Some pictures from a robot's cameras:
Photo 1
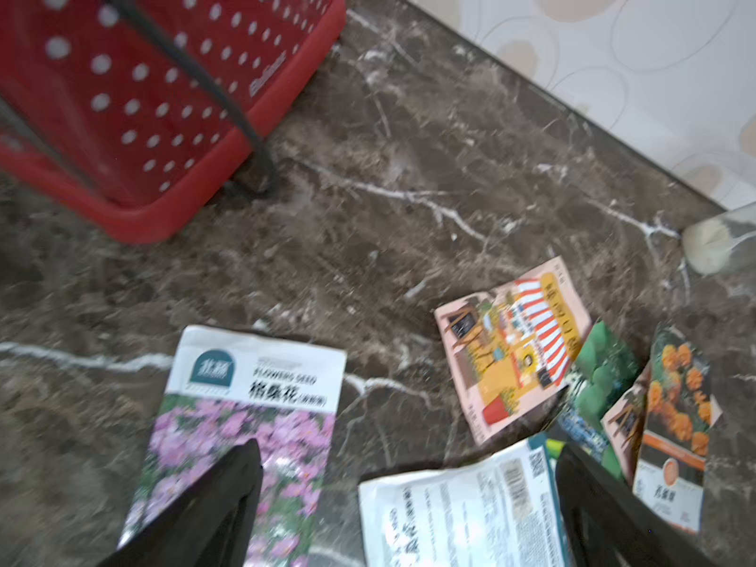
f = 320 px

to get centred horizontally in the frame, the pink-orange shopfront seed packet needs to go left.
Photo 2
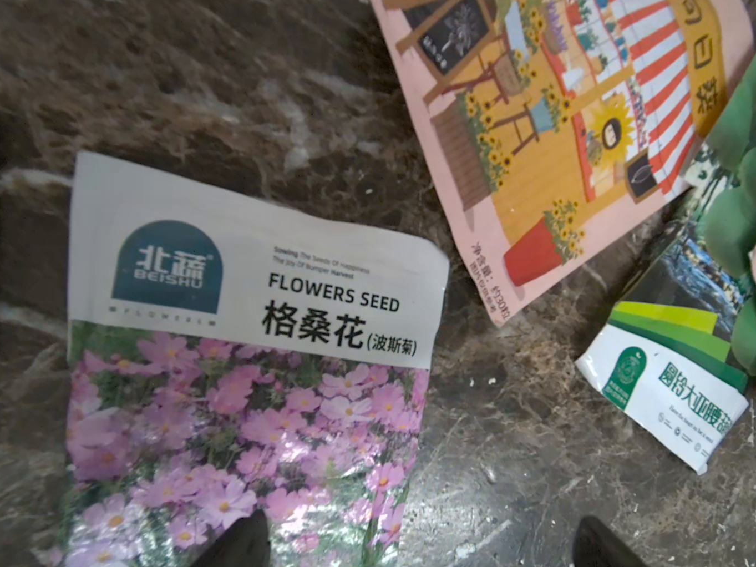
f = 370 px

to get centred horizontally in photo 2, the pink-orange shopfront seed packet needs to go left.
